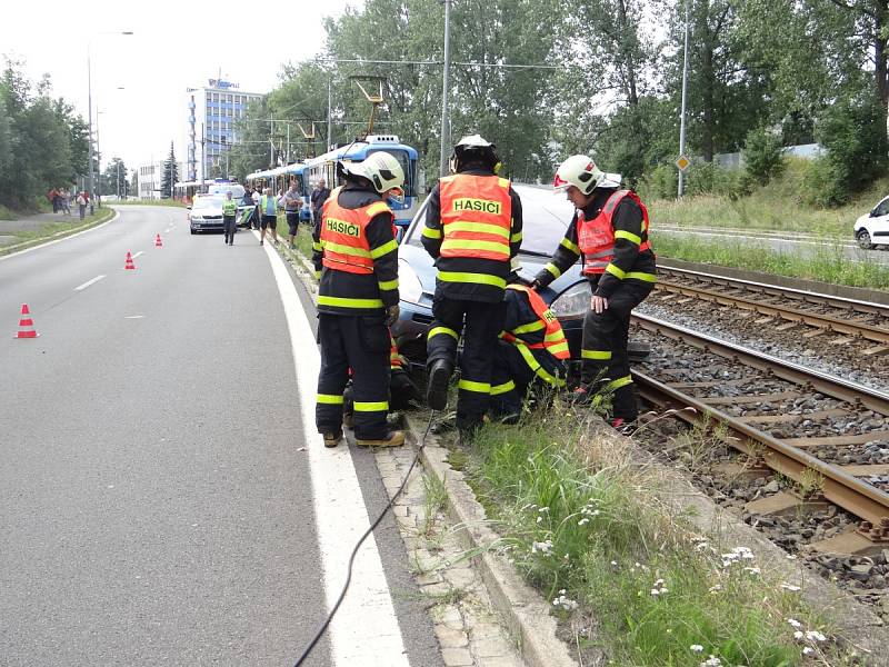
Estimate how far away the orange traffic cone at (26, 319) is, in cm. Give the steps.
Endpoints: (26, 303), (26, 338)
Physical size: about 40.4 cm
Size in pixels = 338 - 303 = 35 px
Focal length: about 950 px
Distance from the camera = focal length * physical size / size in pixels = 950 * 40.4 / 35 = 1096.6 cm
